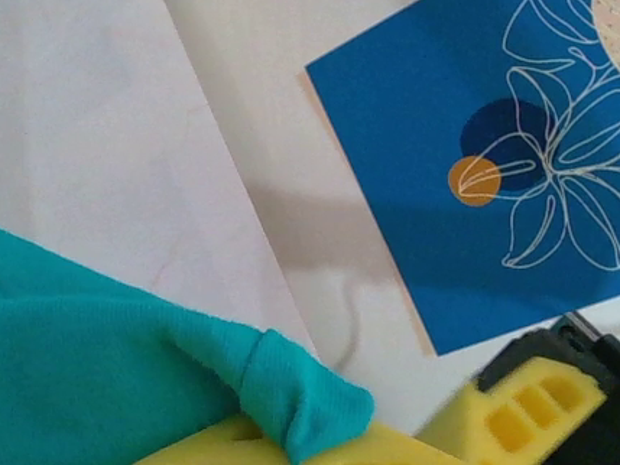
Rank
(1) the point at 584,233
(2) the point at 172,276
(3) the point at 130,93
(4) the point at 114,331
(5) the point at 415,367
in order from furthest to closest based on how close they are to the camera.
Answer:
1. (5) the point at 415,367
2. (1) the point at 584,233
3. (3) the point at 130,93
4. (2) the point at 172,276
5. (4) the point at 114,331

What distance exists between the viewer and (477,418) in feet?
0.48

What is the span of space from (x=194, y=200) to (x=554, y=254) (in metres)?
0.42

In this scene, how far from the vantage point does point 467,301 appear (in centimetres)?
71.8

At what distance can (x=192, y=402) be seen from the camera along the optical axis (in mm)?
86

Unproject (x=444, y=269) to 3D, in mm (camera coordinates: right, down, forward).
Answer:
(168, 46, 721)

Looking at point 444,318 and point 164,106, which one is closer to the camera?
point 164,106

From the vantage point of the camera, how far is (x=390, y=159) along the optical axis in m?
0.72

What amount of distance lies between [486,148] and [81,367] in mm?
656

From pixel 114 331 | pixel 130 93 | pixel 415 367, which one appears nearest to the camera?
pixel 114 331

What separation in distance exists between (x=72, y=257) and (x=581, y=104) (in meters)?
0.56

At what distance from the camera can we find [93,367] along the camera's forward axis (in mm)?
89

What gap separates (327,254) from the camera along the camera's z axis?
76.8 centimetres

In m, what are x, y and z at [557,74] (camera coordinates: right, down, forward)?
(0.280, -0.180, 0.650)

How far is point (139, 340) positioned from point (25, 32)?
1.618 ft

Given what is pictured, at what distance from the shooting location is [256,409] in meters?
0.08

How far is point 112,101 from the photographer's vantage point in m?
0.56

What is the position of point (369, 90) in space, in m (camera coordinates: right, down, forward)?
(0.074, -0.180, 0.720)

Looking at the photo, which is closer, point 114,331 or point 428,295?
point 114,331

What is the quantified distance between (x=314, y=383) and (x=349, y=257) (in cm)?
68.3

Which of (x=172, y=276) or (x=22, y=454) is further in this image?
(x=172, y=276)

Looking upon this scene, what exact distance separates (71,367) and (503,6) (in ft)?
2.25

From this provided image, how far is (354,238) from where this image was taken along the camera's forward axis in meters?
0.75
